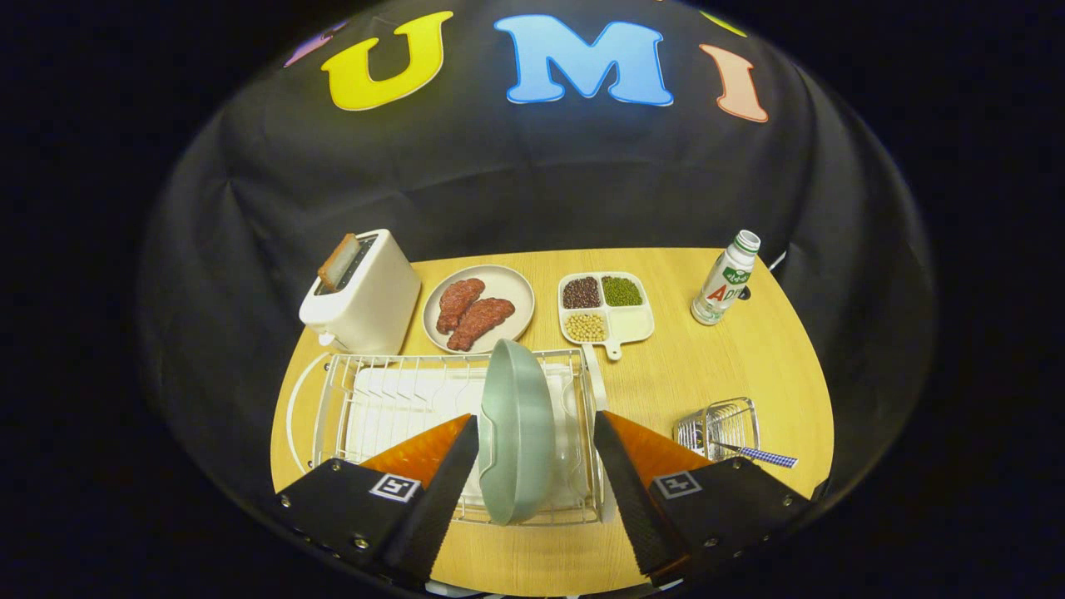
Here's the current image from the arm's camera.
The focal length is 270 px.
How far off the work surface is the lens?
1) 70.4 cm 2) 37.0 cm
2)
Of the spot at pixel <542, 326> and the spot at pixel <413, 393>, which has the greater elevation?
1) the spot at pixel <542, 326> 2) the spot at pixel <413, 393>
2)
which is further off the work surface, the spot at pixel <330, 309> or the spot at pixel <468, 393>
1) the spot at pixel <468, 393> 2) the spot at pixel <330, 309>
2)
